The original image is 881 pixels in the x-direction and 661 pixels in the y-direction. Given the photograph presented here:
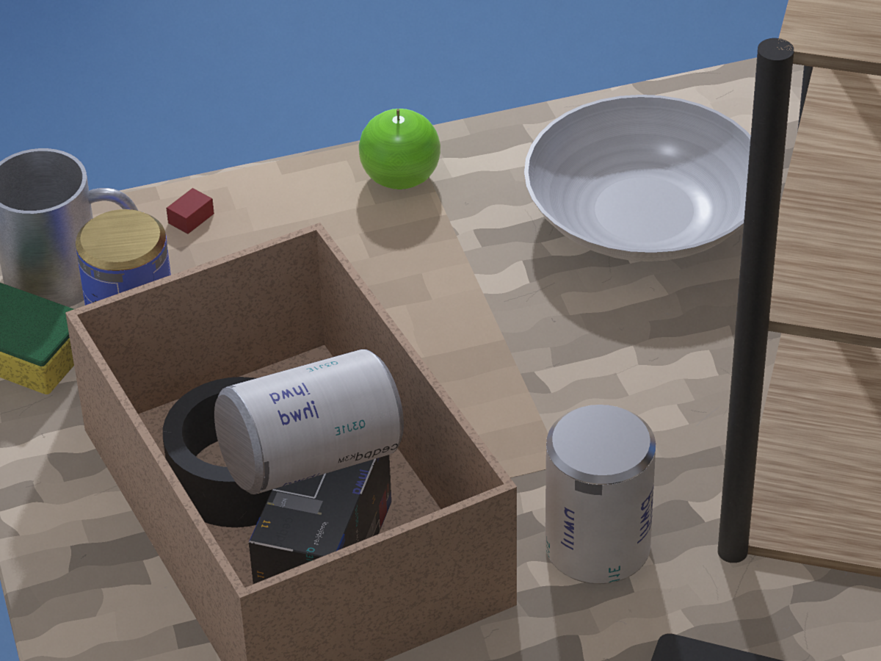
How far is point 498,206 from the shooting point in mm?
2101

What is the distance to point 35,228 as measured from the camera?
1.963m

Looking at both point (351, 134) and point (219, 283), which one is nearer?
point (219, 283)

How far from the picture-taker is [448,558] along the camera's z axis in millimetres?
1729

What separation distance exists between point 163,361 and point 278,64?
158.7 cm

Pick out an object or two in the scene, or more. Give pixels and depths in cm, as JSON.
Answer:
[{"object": "block", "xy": [190, 211], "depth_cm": 207.8}]

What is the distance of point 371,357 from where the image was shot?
5.774ft

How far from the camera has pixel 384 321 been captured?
183.2 cm

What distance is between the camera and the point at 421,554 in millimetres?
1712

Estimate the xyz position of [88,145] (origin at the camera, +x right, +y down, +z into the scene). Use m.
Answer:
(-0.451, -0.237, 3.341)

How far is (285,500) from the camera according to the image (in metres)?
1.766

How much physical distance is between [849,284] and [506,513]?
27.0 centimetres

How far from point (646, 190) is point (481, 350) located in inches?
8.83

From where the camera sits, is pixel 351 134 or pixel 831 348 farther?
pixel 351 134

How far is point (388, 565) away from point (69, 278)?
0.440 metres

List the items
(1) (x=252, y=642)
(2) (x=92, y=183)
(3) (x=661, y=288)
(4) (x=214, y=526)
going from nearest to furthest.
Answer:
(1) (x=252, y=642), (4) (x=214, y=526), (3) (x=661, y=288), (2) (x=92, y=183)

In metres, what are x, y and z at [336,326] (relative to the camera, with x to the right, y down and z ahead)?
(-0.077, -0.003, 1.939)

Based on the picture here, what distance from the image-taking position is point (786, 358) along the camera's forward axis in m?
1.955
